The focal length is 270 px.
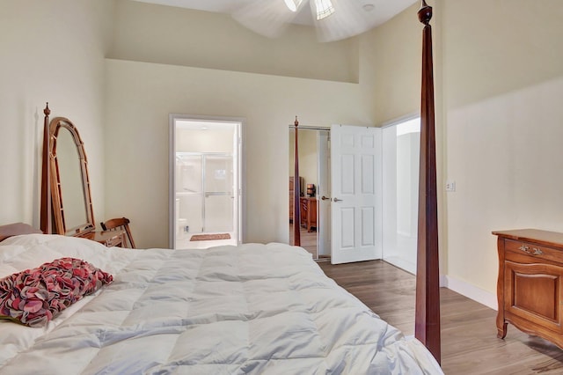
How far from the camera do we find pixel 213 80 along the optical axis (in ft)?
12.0

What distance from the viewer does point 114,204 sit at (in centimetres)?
340

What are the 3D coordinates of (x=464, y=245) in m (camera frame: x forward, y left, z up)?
(2.86, -1.92, -0.60)

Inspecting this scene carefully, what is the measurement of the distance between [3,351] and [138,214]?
2.91 meters

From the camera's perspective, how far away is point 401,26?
3.67 meters

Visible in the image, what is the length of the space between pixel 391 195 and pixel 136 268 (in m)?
3.71

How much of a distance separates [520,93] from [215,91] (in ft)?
10.6

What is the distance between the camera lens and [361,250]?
4.00 meters

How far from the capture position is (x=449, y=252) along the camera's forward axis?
3.05 m

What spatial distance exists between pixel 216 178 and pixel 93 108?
3.47m

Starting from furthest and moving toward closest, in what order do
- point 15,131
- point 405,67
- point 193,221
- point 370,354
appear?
point 193,221, point 405,67, point 15,131, point 370,354

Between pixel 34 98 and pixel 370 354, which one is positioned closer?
pixel 370 354

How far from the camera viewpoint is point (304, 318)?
37.9 inches

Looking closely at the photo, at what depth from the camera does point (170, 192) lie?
3539 millimetres

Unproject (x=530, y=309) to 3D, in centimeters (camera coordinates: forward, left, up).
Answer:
(189, -173, -85)

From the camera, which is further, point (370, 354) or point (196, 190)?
point (196, 190)

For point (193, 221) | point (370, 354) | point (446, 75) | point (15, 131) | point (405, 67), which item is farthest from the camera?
point (193, 221)

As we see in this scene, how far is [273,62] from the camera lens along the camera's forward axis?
13.4 ft

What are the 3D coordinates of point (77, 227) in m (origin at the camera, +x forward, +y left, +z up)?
(2.67, 1.99, -0.39)

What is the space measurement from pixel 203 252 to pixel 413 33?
3631 millimetres

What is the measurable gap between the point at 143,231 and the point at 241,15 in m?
2.73

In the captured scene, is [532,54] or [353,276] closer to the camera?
[532,54]

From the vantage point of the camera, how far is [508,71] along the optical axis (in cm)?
242
